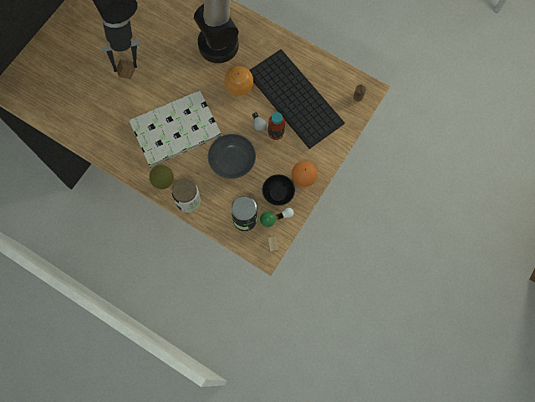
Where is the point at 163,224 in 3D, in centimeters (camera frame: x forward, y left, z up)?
(253.4, 44.2, -10.1)

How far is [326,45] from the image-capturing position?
2796mm

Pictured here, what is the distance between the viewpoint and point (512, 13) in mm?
2860

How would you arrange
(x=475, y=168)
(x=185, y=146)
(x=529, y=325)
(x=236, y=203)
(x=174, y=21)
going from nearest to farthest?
1. (x=236, y=203)
2. (x=185, y=146)
3. (x=174, y=21)
4. (x=529, y=325)
5. (x=475, y=168)

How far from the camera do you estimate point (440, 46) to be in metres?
2.803

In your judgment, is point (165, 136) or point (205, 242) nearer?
point (165, 136)

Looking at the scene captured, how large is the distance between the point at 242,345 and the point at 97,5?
4.776 ft

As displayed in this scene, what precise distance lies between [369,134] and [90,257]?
4.322ft

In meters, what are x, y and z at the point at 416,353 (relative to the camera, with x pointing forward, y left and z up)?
(2.392, -0.598, -0.612)

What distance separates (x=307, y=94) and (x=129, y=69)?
0.506m

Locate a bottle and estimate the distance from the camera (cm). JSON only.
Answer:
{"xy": [276, 126], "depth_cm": 163.7}

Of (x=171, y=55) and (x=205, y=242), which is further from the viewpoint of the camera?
(x=205, y=242)

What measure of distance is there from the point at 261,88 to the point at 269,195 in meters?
0.327

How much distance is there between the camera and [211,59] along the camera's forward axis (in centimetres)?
176.3

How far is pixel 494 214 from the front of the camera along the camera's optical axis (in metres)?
2.566

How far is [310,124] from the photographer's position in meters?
1.715

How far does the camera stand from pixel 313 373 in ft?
7.762

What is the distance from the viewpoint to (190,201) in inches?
61.77
